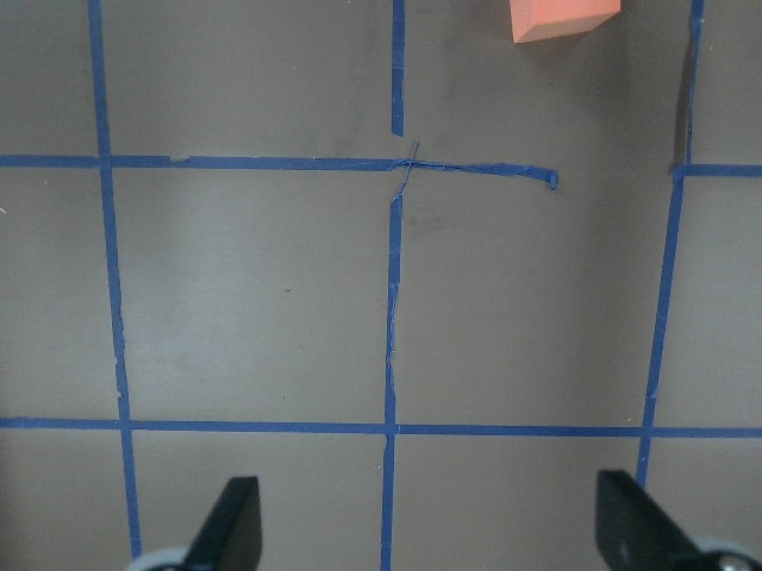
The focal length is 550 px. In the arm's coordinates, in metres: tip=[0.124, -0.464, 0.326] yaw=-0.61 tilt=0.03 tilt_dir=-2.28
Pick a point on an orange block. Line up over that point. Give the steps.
Orange block: pixel (532, 24)
Spot straight below the gripper: (398, 300)
Error right in the image ≈ 0.097 m
Error up in the image ≈ 0.208 m
Image right, in the arm's axes = (cos(yaw), sin(yaw)) = (cos(-0.61), sin(-0.61)) = (0.820, -0.573)
Image up, in the arm's axes = (-sin(yaw), cos(yaw)) = (0.573, 0.820)
Move = error right × image right + error up × image up = 0.097 × (0.820, -0.573) + 0.208 × (0.573, 0.820) = (0.199, 0.115) m
New position = tip + move = (0.124, -0.464) + (0.199, 0.115) = (0.323, -0.349) m
Length of the move = √(0.199² + 0.115²) = 0.230 m
Lined up to begin with (within 0.02 m)? 0.230 ≥ 0.02, so no
